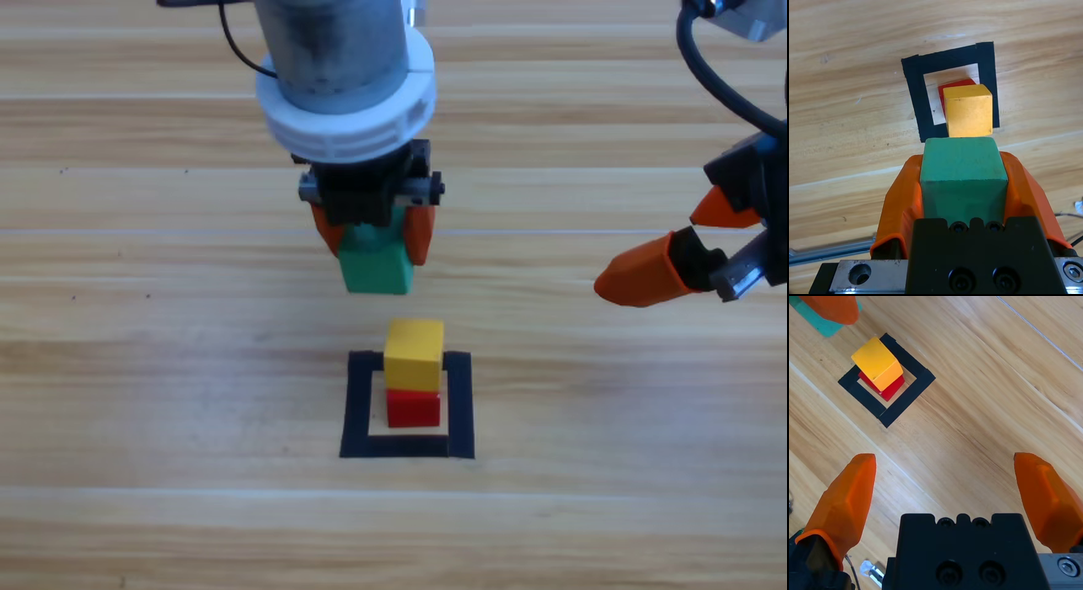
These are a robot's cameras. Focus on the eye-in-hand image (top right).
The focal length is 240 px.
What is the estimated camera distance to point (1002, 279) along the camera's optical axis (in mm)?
64

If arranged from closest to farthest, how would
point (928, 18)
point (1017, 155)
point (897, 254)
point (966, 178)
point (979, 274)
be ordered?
point (979, 274), point (897, 254), point (966, 178), point (928, 18), point (1017, 155)

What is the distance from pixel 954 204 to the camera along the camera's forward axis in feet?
0.384

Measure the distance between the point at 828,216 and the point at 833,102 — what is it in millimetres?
175

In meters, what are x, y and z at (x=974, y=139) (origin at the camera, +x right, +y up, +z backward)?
(0.021, 0.004, -0.132)

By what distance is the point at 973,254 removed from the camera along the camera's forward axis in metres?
0.068

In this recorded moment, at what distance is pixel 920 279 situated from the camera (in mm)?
63

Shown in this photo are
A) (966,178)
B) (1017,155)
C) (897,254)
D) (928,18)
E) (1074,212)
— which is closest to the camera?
(897,254)

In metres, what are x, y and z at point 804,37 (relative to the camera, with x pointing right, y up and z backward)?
(-0.135, 0.112, -0.251)

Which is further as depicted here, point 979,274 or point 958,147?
point 958,147

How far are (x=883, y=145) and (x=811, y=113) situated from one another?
90 mm

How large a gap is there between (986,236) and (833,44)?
257 mm

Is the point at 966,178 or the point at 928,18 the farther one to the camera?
the point at 928,18

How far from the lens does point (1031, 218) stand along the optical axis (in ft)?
0.262

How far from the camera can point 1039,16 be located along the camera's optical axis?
0.250m

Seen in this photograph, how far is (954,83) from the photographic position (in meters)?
0.277

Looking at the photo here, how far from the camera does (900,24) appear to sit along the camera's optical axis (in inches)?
9.80

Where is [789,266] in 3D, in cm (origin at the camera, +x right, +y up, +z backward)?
(-22.5, -18.4, -37.5)

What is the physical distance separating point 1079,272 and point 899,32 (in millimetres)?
254

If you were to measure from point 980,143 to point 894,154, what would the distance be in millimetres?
201

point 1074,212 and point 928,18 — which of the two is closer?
point 928,18

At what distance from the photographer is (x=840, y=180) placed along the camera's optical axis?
0.328 metres

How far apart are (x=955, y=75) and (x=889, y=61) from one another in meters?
0.074
